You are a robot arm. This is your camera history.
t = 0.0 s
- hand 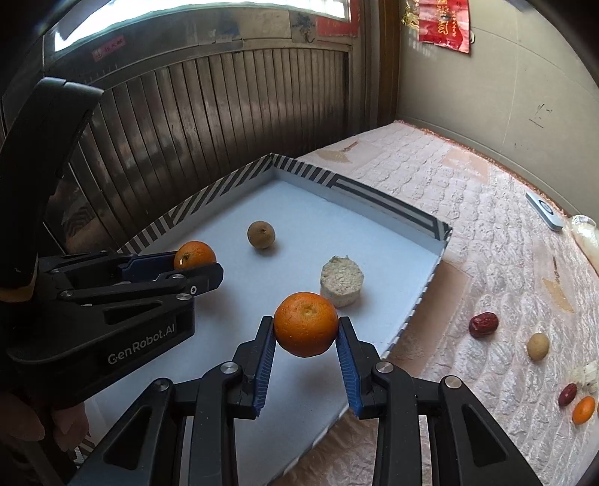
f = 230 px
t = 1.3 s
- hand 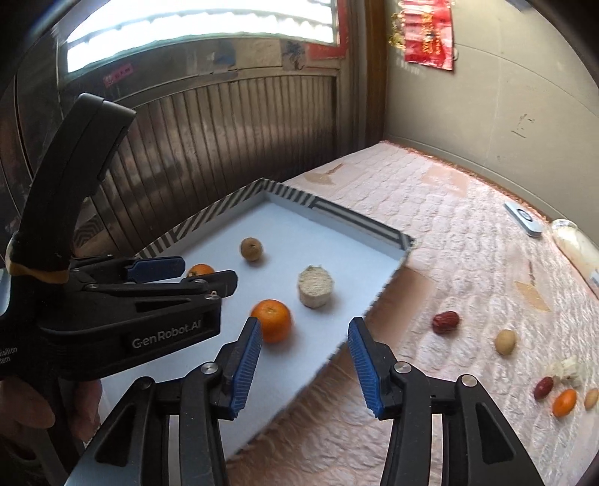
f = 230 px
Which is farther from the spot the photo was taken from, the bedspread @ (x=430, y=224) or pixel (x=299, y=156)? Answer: pixel (x=299, y=156)
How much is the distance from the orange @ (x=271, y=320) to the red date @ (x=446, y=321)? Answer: about 14.7 cm
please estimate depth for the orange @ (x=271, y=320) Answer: about 16.5 cm
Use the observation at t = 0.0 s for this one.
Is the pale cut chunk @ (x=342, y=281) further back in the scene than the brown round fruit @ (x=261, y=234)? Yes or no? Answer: no
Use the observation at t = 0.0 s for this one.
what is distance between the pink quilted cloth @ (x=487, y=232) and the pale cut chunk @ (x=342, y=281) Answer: about 21.2 cm
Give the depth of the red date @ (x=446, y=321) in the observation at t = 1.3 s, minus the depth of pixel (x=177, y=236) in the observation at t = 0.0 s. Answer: -5.2 cm
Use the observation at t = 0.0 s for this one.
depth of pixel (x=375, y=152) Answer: about 34.2 cm
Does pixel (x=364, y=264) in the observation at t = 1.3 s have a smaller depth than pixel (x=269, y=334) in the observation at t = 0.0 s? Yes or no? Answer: no
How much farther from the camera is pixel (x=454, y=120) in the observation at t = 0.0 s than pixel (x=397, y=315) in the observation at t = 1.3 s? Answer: 29.5 cm
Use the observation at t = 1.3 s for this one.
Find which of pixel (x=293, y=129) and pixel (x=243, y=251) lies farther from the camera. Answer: pixel (x=293, y=129)
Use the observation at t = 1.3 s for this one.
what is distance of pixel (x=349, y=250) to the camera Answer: about 24.9 cm
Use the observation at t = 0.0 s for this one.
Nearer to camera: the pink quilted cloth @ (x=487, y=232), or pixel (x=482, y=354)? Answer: pixel (x=482, y=354)
